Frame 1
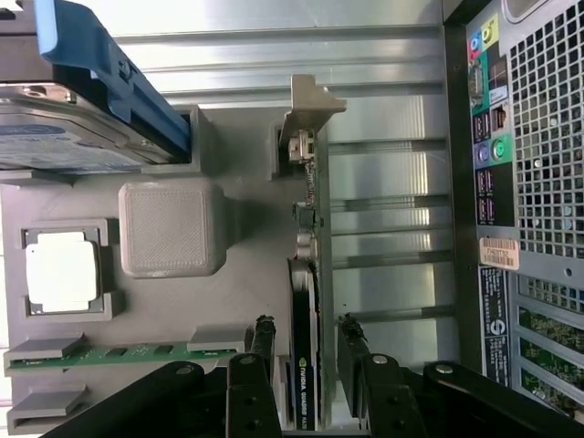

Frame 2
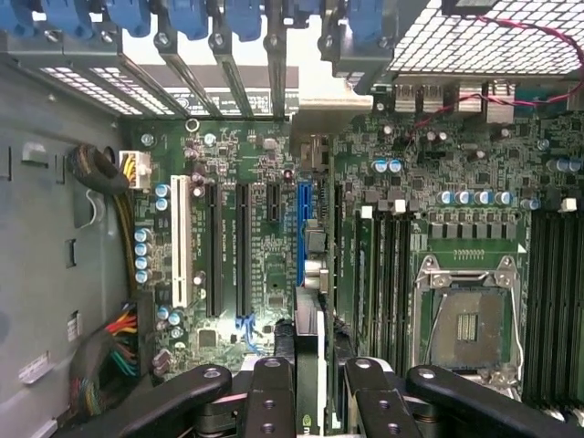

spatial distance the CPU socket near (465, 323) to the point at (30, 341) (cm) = 25.7
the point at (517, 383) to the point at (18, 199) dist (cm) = 32.0
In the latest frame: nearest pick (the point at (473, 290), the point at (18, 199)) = point at (18, 199)
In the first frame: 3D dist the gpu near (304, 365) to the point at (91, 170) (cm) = 17.2
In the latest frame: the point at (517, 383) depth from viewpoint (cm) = 25.4
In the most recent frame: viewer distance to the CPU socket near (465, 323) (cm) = 25.2
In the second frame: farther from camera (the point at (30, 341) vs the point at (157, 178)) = point at (157, 178)
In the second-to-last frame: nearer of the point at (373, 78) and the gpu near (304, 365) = gpu near (304, 365)
